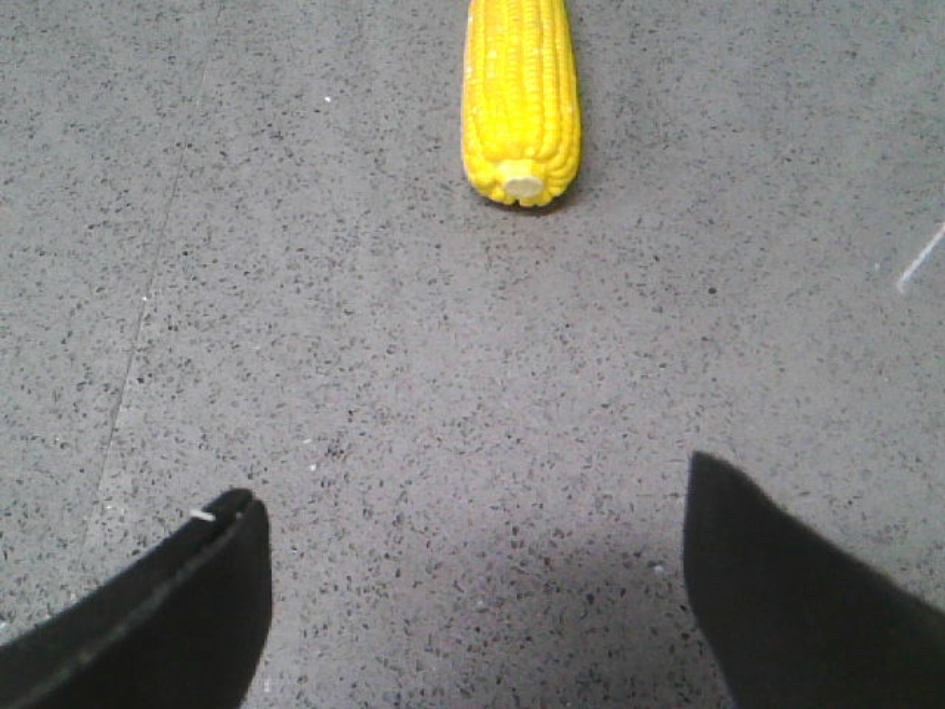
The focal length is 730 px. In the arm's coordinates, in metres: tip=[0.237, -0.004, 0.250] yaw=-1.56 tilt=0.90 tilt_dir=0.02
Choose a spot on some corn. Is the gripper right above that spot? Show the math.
Corn: pixel (520, 77)
Spot straight below the gripper: (494, 661)
Gap right in the picture: about 0.018 m
Gap up in the picture: about 0.220 m
Picture right, in the arm's axes = (cos(yaw), sin(yaw)) = (cos(-1.56), sin(-1.56)) = (0.011, -1.000)
Picture up, in the arm's axes = (-sin(yaw), cos(yaw)) = (1.000, 0.011)
Move = gap right * picture right + gap up * picture up = 0.018 * (0.011, -1.000) + 0.220 * (1.000, 0.011) = (0.220, -0.016) m
Target = tip + move = (0.237, -0.004) + (0.220, -0.016) = (0.457, -0.020) m
Distance to move = sqrt(0.220^2 + (-0.016)^2) = 0.221 m
Lined up (within 0.02 m)? 0.221 >= 0.02, so no
